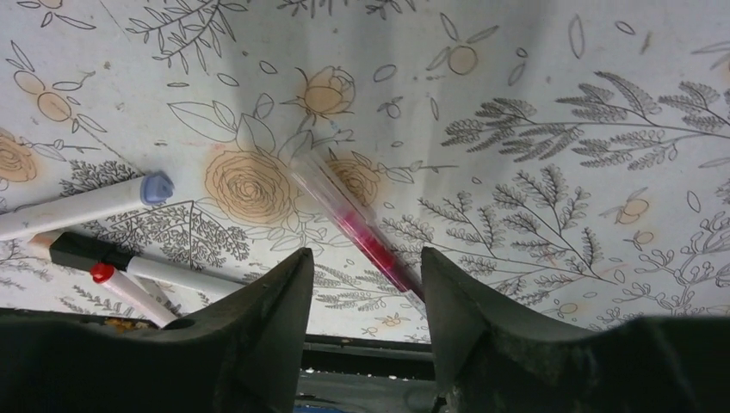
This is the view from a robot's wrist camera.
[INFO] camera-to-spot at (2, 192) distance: 7 in.
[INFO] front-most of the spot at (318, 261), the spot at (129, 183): The spot at (129, 183).
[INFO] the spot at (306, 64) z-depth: 5 in.
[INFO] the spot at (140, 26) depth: 5 in.
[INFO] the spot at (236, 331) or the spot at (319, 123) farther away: The spot at (319, 123).
